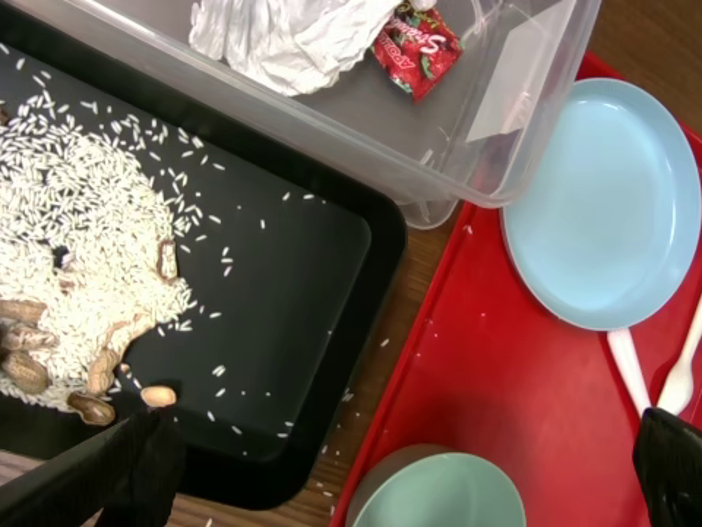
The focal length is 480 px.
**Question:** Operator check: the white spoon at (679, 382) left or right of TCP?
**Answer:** right

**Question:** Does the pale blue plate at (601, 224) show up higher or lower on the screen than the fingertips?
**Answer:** higher

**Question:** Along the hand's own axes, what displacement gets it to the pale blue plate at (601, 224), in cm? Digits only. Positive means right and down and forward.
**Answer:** (15.0, 6.2, 27.5)

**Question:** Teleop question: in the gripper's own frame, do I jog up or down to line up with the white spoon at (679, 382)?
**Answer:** down

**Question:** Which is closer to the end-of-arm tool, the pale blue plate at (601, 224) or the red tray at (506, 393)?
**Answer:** red tray

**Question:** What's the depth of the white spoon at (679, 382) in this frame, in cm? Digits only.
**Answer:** 39.5

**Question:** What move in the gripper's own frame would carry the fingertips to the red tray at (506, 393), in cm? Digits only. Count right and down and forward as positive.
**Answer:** (7.1, 16.4, 20.0)

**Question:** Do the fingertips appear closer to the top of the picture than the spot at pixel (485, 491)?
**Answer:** yes

